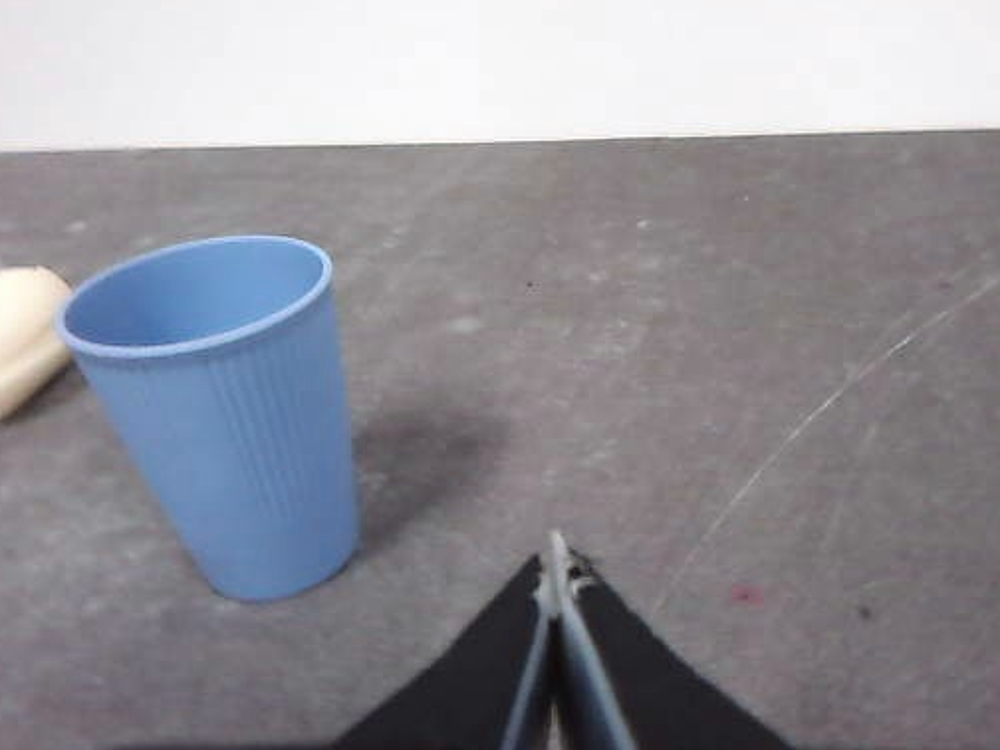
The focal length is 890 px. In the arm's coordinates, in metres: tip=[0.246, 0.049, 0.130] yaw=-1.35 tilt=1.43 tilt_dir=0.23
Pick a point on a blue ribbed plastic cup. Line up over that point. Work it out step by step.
Blue ribbed plastic cup: pixel (205, 342)
Spot straight below the gripper: below the picture
Gap right in the picture ~ -0.099 m
Gap up in the picture ~ 0.123 m
Picture right, in the arm's axes = (cos(yaw), sin(yaw)) = (cos(-1.35), sin(-1.35)) = (0.219, -0.976)
Picture up, in the arm's axes = (-sin(yaw), cos(yaw)) = (0.976, 0.219)
Move = gap right * picture right + gap up * picture up = -0.099 * (0.219, -0.976) + 0.123 * (0.976, 0.219) = (0.098, 0.124) m
Target = tip + move = (0.246, 0.049) + (0.098, 0.124) = (0.344, 0.173) m
Length of the move = sqrt(0.098**2 + 0.124**2) = 0.158 m
Lined up before the move (within 0.02 m)? 0.158 >= 0.02, so no
